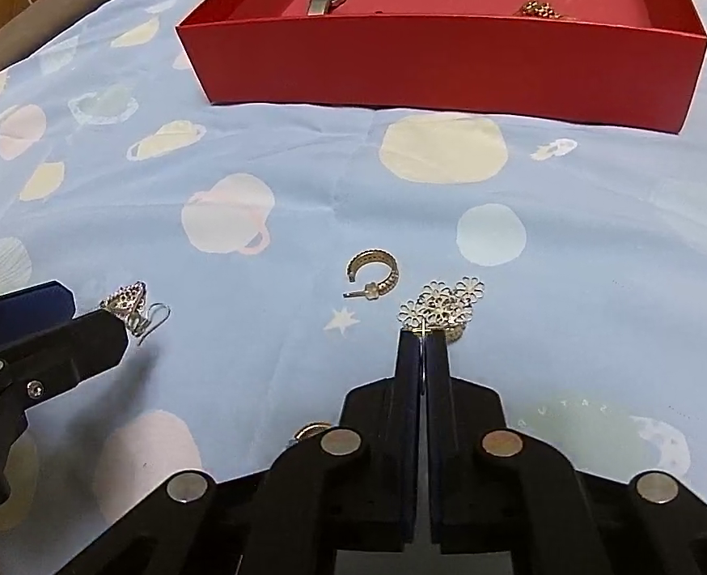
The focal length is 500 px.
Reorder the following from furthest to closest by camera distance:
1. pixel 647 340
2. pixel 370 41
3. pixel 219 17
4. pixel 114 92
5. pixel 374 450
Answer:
pixel 114 92, pixel 219 17, pixel 370 41, pixel 647 340, pixel 374 450

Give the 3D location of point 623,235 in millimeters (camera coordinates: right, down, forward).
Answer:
(94, -16, 156)

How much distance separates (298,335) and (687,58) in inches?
6.91

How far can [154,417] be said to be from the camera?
0.524 feet

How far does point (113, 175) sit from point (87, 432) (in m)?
0.137

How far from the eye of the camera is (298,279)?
0.583 feet

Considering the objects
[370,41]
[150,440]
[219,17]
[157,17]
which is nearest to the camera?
[150,440]

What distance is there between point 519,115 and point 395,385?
0.147 metres

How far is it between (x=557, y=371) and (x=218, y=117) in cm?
20.3

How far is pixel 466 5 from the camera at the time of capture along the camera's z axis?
25.9 centimetres

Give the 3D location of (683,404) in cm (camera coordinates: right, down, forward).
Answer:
(9.5, 3.9, 12.1)

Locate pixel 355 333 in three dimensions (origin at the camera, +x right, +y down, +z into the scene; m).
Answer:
(0.001, 0.015, 0.161)

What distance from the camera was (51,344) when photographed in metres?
0.122

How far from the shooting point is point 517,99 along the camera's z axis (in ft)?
0.622

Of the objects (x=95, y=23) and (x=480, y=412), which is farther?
(x=95, y=23)

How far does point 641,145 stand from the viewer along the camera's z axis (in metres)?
0.175

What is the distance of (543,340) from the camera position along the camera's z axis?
0.476 ft

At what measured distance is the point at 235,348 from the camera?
16.8cm

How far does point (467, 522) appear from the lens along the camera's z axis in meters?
0.070

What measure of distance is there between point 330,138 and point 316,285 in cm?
7.6

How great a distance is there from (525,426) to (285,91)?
0.606ft

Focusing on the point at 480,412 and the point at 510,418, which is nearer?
the point at 480,412

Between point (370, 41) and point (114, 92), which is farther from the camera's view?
point (114, 92)
